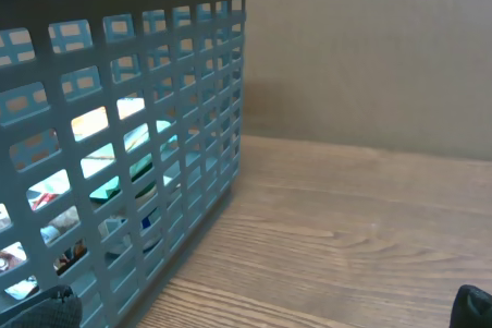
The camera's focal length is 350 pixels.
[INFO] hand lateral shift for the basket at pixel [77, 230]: left by 10.7 centimeters
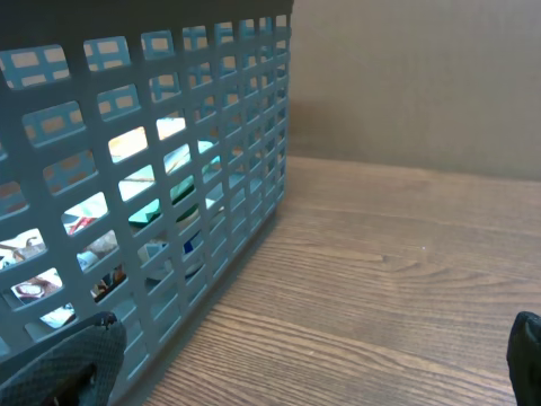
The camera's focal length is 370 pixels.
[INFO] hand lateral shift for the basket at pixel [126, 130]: left by 10.1 centimeters
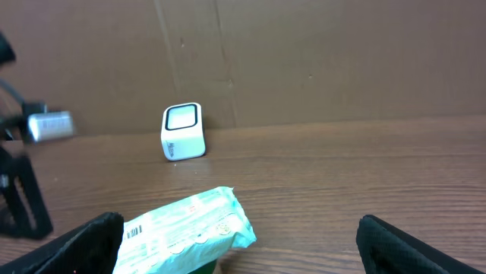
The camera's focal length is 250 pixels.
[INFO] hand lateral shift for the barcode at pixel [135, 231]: left by 9.2 centimeters
